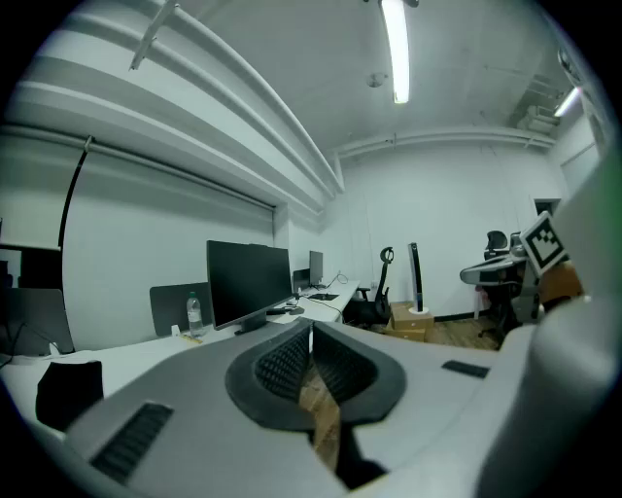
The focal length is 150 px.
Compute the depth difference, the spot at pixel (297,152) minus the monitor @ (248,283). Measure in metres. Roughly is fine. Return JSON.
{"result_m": 1.4}

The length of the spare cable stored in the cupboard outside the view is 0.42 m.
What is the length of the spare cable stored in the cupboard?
The spare cable is 0.42 m long.

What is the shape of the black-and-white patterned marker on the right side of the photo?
The marker is square.

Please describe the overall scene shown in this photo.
The photo shows an office-like room with white walls, exposed pipes and a bright ceiling light, seen through a wide-angle lens. Monitors and a plastic bottle stand on white desks, and office chairs are visible farther back. Parts of a gripper with dark jaws occupy the foreground.

